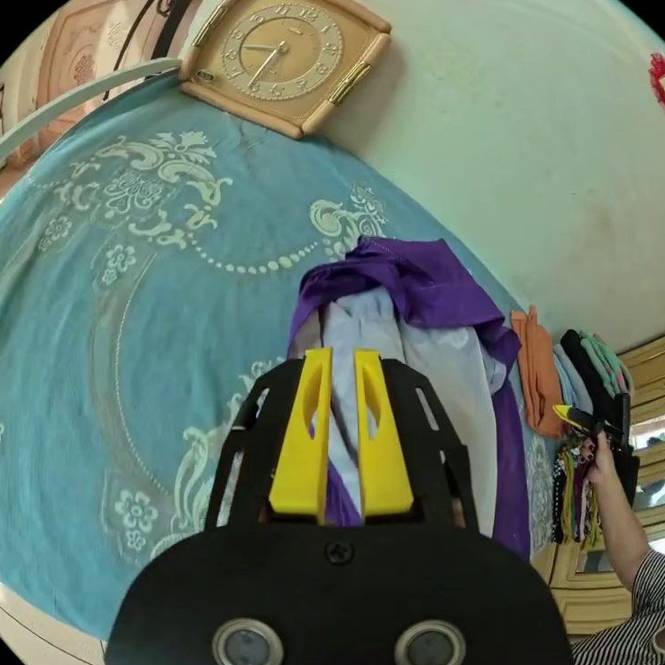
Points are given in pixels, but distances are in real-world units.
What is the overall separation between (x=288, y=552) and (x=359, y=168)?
0.736 meters

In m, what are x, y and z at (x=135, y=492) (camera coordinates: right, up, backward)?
(-0.180, -0.137, -0.156)

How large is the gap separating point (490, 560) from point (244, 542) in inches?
2.29

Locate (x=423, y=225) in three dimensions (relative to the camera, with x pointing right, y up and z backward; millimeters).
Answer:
(250, 300, -647)

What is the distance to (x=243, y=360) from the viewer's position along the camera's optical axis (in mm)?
267

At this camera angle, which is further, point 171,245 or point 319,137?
point 319,137

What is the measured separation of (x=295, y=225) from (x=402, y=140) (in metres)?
0.457

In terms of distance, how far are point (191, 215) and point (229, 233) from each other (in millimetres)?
62

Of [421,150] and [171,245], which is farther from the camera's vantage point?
[421,150]

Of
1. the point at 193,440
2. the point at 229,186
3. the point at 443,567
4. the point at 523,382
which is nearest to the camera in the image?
the point at 443,567

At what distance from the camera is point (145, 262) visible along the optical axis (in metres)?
0.246

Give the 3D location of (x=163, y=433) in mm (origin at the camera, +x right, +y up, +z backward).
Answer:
(-160, -91, -195)

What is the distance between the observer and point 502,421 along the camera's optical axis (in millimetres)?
472

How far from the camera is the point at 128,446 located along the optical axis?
17.2 cm

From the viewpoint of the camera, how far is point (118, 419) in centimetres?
17.7

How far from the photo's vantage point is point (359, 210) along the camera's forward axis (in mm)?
506

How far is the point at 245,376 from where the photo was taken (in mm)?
261

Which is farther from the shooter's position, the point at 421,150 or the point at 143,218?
the point at 421,150

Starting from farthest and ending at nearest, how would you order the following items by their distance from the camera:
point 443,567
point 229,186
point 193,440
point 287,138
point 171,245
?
point 287,138 > point 229,186 > point 171,245 > point 193,440 > point 443,567

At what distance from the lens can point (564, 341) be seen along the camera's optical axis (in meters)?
0.793

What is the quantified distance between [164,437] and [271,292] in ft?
0.687

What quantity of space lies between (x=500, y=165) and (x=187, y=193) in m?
0.761

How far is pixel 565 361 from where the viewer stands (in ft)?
2.516
